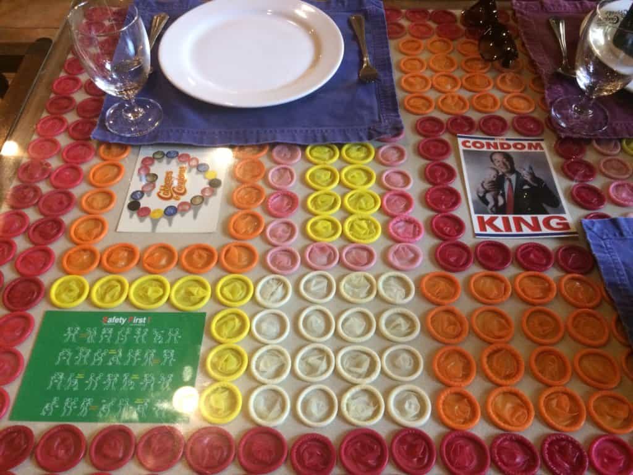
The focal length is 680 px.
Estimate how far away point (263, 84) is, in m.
0.807
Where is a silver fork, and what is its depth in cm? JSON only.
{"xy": [360, 36], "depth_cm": 86.9}
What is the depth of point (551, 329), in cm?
65.2
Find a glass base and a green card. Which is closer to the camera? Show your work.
Glass base: at (580, 114), depth ≈ 79.8 cm
Green card: at (110, 368), depth ≈ 63.0 cm
Comparison: 63.0 < 79.8
Answer: green card
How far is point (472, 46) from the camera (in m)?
0.883
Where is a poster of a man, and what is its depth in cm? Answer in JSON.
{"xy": [512, 188], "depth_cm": 74.4}
